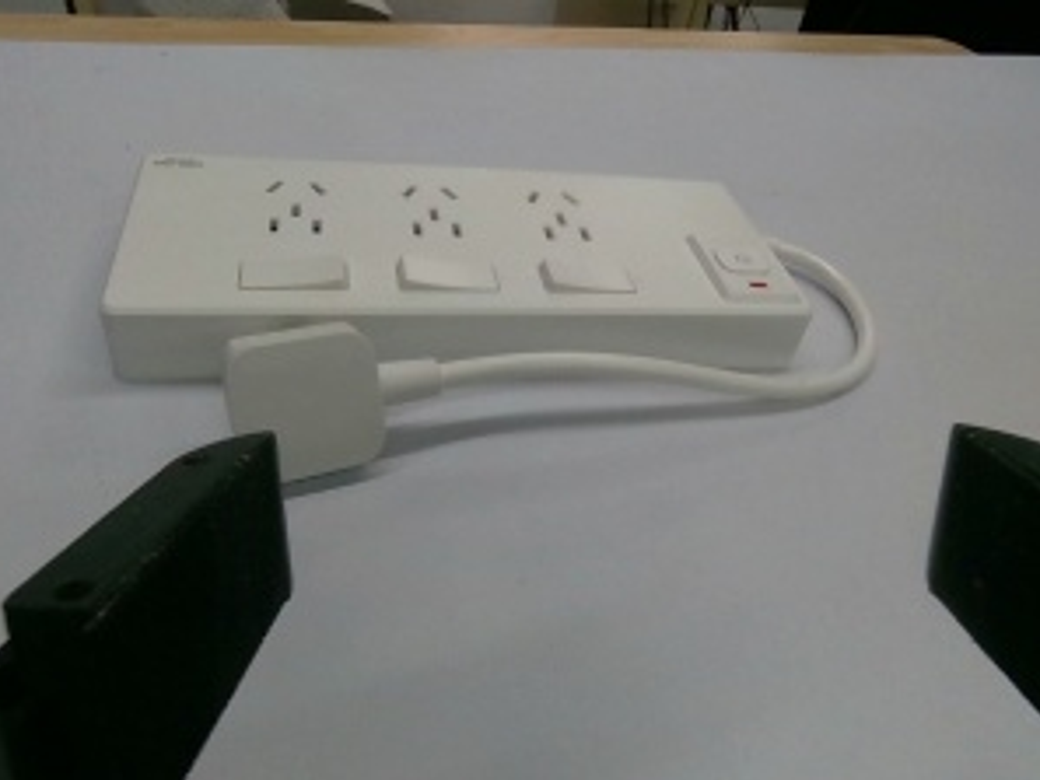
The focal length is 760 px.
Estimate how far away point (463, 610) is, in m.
0.18
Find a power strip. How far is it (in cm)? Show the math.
Position in the image: (463, 260)
Edge pixels: (113, 267), (782, 267)
Apparent size = 782 − 113 = 669 px
True size ≈ 20.9 cm
Distance = focal length × true size / apparent size = 760 × 20.9 / 669 = 23.7 cm
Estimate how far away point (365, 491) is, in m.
0.20
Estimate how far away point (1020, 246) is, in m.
0.37
